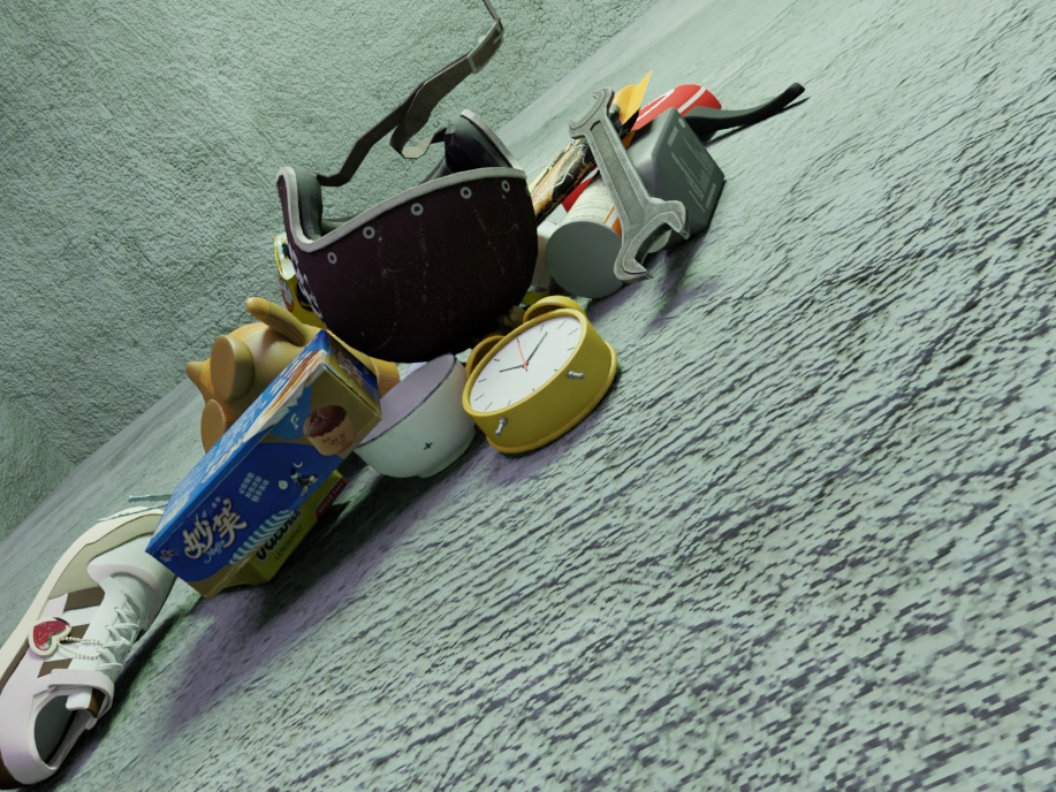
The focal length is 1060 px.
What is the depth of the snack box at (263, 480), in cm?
87.7
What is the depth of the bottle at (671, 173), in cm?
90.6
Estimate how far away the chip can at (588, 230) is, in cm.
98.8
